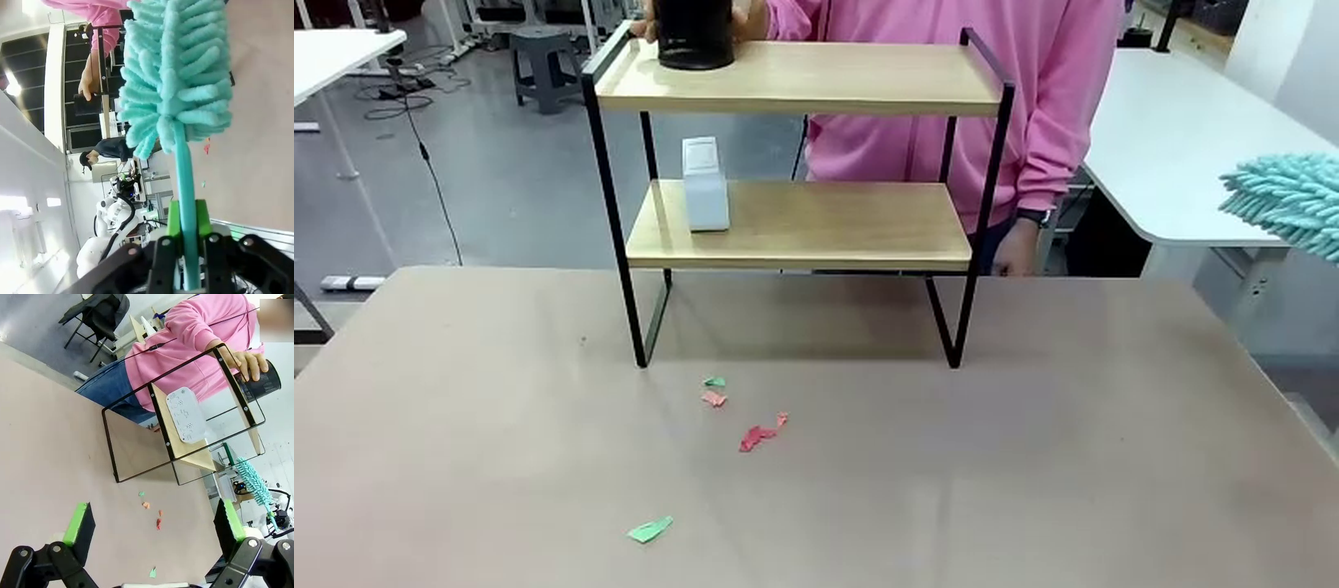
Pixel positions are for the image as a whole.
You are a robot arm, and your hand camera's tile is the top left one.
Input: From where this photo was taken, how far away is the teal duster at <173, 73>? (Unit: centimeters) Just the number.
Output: 13.5
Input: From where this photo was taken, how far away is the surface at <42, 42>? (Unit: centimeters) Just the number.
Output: 599.9
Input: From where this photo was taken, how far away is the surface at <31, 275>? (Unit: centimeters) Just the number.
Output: 258.3
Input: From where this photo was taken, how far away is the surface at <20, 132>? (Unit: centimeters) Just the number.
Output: 328.4
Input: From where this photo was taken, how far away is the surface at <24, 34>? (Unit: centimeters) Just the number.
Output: 576.9
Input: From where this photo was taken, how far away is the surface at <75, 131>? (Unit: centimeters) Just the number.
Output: 627.8
